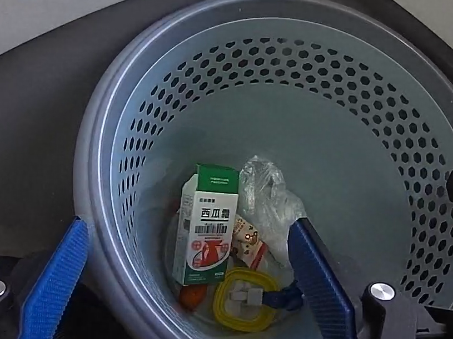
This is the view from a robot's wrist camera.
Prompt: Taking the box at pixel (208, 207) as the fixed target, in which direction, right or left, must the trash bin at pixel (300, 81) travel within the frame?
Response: Left

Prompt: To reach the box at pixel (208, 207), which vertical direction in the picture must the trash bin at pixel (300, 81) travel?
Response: Down

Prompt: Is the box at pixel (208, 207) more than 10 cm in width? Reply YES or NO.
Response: NO

